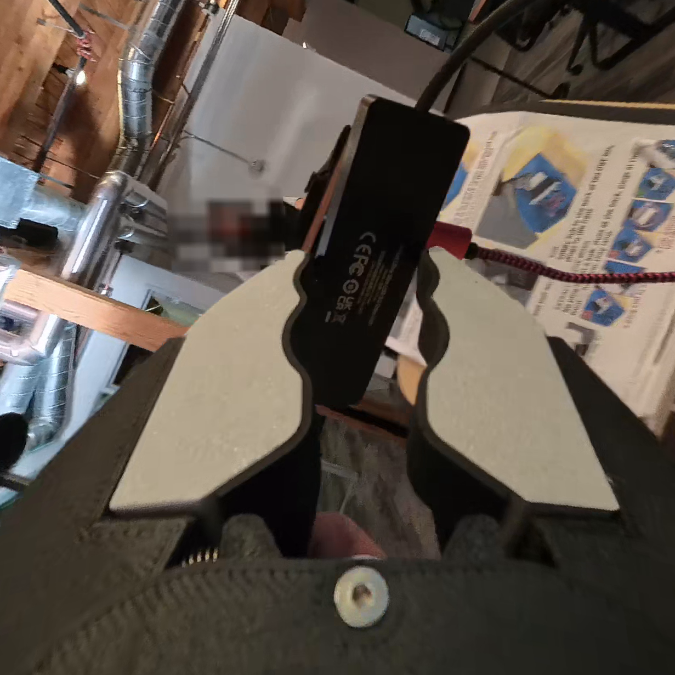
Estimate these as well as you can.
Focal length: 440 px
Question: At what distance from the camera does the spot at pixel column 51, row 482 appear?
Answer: About 7 cm

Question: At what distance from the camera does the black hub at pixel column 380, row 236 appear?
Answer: About 13 cm

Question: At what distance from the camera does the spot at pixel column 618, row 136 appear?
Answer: About 37 cm

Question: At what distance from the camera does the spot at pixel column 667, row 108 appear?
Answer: About 35 cm

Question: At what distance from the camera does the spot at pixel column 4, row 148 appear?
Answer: About 268 cm

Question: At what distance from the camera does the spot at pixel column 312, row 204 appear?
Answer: About 165 cm

